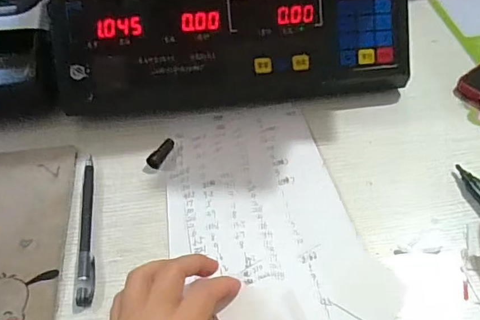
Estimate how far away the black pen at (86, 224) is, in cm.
37.8
